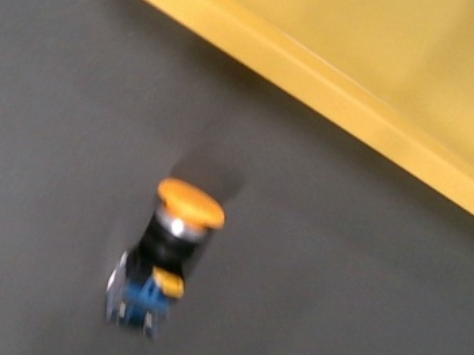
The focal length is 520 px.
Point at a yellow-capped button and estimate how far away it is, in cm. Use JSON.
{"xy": [189, 204], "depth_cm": 26.0}
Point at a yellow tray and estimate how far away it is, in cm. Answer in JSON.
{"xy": [376, 2], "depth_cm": 26.5}
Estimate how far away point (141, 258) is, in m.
0.27
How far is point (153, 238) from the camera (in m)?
0.27
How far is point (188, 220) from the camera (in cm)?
26.2
